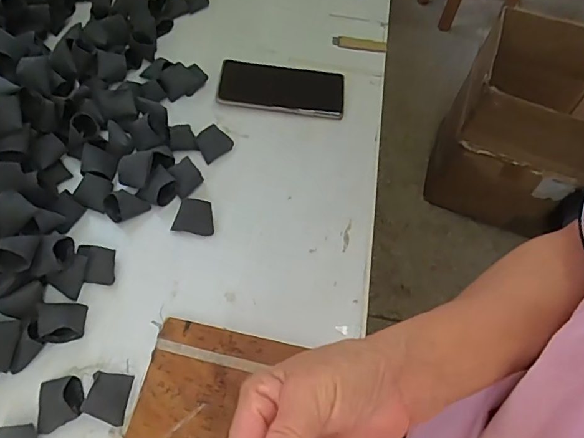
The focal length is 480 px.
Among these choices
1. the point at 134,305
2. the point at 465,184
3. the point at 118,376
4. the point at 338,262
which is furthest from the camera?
the point at 465,184

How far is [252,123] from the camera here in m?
0.583

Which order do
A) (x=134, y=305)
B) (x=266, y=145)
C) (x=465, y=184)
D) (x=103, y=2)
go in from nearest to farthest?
(x=134, y=305)
(x=266, y=145)
(x=103, y=2)
(x=465, y=184)

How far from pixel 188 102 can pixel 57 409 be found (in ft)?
1.242

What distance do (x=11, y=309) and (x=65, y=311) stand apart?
0.150 ft

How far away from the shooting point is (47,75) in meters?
0.512

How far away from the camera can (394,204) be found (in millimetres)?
1455

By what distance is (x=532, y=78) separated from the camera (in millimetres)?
1370

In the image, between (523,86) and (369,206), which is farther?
(523,86)

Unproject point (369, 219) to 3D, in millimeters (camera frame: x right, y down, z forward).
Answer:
(83, 0, 528)

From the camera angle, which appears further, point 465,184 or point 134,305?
point 465,184

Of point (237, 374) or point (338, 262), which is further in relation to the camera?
point (338, 262)

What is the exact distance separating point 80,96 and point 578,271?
0.515 meters

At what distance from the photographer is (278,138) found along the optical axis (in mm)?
579

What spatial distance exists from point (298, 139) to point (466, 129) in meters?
0.749

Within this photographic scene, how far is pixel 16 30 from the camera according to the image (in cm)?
58.1

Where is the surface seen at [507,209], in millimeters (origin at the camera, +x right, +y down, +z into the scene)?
(576, -28, 1338)

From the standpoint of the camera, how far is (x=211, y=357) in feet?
1.363

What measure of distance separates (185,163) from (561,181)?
106.7cm

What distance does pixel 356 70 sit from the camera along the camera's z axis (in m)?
0.657

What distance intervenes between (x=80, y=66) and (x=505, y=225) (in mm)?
1226

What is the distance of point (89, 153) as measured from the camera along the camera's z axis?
506 mm

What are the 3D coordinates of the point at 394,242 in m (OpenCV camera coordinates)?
(0.295, 0.067, 1.416)
